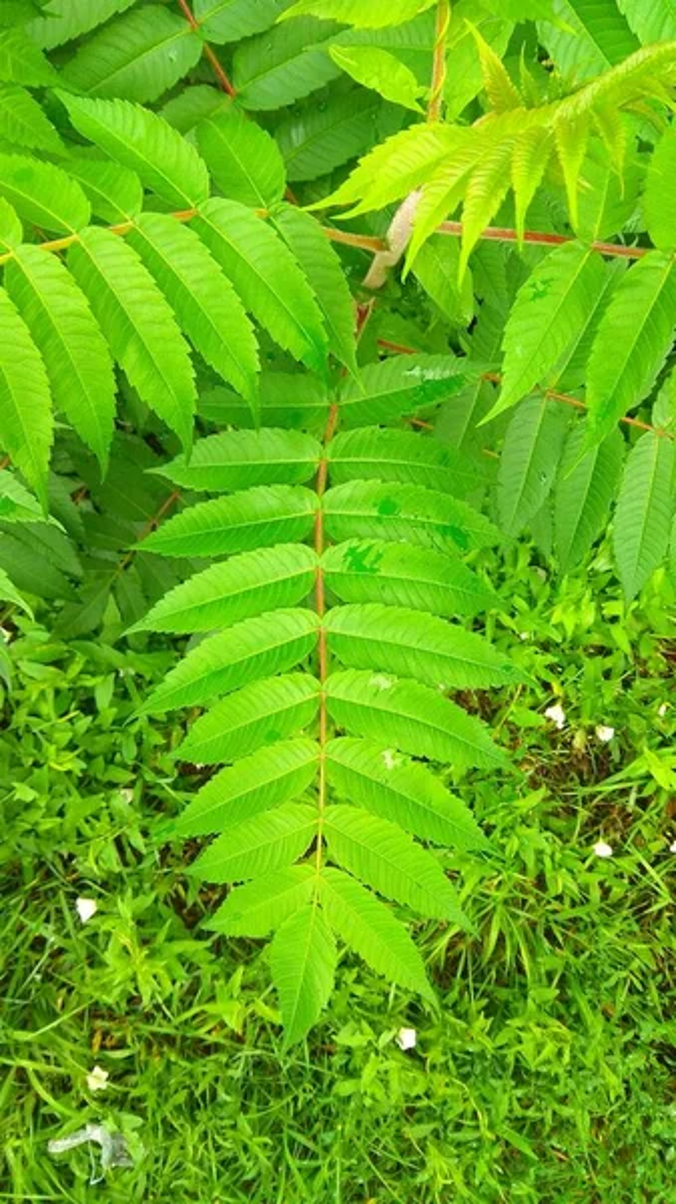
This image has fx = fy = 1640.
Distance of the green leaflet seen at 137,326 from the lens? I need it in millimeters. 636 mm
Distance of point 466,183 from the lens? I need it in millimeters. 569 mm
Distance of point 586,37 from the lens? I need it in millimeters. 632 mm
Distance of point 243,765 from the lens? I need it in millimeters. 733 mm
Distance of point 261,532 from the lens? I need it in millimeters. 748 mm
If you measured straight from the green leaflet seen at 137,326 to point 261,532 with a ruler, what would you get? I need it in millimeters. 142 mm
